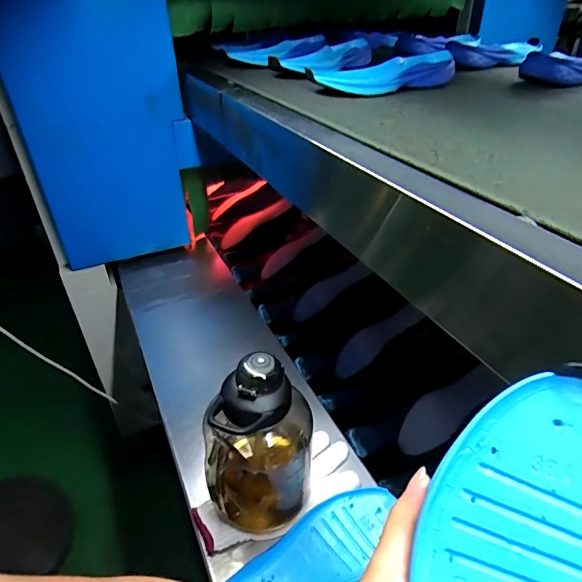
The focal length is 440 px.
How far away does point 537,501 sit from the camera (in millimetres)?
217

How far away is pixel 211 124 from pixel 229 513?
0.621m

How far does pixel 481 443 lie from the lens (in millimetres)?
232

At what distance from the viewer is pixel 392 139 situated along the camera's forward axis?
1.627 ft

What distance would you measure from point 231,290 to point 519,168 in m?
0.642

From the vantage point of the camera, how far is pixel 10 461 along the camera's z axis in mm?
1228

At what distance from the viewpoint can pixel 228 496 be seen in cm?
51.2

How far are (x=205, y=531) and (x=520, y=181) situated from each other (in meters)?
0.506

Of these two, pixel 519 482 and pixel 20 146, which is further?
pixel 20 146

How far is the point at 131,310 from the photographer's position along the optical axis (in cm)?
83.3

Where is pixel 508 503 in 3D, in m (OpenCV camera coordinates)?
(0.110, 0.108, 0.221)

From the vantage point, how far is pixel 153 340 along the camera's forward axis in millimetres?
789

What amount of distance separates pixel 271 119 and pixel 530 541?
1.638ft

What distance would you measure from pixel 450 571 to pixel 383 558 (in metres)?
0.033

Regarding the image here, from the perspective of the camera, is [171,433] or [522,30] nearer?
[171,433]

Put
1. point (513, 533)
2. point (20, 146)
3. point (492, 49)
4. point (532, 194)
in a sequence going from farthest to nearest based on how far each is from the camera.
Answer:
point (492, 49), point (20, 146), point (532, 194), point (513, 533)

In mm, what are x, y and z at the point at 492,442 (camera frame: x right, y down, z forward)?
(106, 80, 231)

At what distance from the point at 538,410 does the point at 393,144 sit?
340 mm

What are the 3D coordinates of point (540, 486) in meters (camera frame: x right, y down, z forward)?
(0.124, 0.098, 0.218)

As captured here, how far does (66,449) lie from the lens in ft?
4.097

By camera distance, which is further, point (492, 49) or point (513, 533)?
point (492, 49)

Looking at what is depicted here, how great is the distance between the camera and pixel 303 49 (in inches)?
35.93

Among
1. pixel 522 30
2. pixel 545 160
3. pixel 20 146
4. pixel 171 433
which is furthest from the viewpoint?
pixel 522 30
